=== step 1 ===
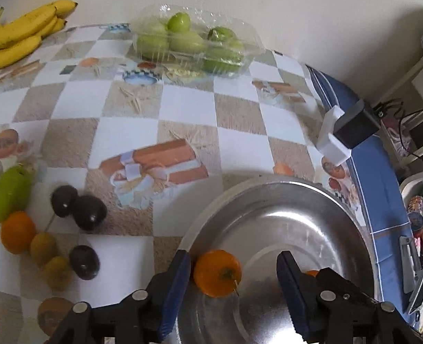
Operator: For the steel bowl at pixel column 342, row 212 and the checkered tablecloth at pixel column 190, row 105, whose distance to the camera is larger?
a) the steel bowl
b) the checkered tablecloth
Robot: b)
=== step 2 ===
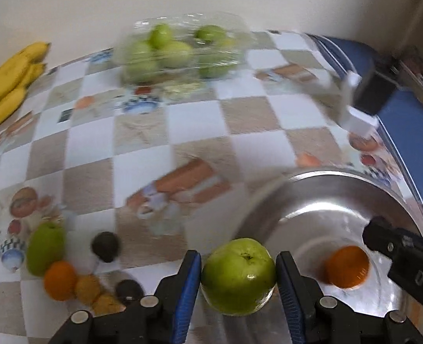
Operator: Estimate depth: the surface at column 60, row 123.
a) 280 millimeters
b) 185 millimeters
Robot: a)
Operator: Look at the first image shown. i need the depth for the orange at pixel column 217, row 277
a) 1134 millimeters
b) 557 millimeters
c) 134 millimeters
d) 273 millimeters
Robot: c)
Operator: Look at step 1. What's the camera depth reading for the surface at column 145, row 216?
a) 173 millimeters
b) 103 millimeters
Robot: a)
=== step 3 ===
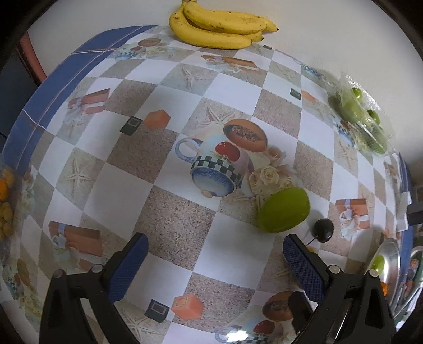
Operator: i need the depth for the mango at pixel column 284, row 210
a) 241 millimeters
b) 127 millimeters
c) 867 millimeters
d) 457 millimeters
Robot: b)
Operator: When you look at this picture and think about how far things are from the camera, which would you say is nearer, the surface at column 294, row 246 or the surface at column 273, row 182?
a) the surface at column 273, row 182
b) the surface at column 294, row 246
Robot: b)
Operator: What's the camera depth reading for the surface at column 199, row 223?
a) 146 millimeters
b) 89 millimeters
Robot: a)
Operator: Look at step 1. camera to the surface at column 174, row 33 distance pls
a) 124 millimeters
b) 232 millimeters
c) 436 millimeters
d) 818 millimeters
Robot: b)
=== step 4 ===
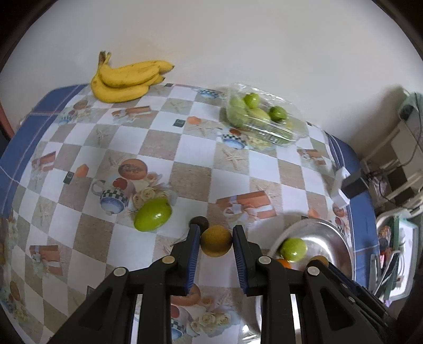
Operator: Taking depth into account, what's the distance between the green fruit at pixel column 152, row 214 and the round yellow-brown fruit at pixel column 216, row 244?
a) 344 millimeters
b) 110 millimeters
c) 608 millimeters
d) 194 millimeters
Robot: b)
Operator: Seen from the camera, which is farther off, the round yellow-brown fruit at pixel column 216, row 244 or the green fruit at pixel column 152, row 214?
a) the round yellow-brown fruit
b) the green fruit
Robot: b)
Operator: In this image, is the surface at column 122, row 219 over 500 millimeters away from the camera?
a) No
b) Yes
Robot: a)
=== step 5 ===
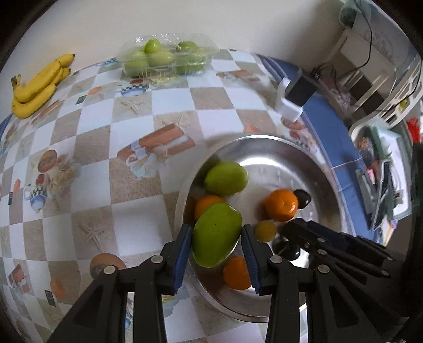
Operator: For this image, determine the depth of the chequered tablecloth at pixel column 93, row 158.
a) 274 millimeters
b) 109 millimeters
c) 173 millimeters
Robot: c)
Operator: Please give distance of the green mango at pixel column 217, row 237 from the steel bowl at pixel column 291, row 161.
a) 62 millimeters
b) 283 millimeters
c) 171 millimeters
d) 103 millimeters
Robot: c)
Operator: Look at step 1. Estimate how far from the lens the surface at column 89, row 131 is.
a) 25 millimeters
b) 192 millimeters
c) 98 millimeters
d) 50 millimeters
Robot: b)
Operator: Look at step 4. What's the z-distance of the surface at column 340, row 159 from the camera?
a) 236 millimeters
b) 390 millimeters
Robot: b)
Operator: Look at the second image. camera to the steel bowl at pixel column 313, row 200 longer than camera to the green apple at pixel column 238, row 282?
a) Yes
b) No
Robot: a)
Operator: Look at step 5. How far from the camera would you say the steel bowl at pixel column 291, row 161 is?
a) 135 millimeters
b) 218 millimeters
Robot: b)
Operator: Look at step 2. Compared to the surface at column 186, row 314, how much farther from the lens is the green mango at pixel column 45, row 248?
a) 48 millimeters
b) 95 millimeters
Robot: b)
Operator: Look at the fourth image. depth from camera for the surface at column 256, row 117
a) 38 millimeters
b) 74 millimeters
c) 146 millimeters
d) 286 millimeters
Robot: d)
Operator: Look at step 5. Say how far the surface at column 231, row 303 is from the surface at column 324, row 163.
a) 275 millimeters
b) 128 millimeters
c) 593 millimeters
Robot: a)
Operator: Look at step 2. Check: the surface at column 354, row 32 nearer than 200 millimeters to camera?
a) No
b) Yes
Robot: a)
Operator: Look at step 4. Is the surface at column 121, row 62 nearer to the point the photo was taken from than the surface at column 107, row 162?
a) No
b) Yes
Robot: a)
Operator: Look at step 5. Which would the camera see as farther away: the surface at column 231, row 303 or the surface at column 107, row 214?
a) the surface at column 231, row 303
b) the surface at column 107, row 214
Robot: b)
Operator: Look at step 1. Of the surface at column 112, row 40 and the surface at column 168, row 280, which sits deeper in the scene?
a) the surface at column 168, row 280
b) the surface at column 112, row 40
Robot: b)
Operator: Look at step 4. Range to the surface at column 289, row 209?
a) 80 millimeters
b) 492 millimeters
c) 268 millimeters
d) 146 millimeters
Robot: c)
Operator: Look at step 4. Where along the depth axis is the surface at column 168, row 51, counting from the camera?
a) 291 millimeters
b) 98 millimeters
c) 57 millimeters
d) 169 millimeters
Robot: a)
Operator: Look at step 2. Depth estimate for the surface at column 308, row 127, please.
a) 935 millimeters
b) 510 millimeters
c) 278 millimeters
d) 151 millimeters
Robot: c)
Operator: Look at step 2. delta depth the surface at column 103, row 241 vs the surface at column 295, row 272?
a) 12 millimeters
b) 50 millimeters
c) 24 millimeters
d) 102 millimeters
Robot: d)
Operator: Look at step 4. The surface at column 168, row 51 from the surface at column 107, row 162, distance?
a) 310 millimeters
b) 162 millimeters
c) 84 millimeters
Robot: a)
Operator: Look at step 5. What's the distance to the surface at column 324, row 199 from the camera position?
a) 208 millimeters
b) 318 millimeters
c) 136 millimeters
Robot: a)
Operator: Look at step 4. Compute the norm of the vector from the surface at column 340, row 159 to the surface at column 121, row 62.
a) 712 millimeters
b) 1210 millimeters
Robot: a)
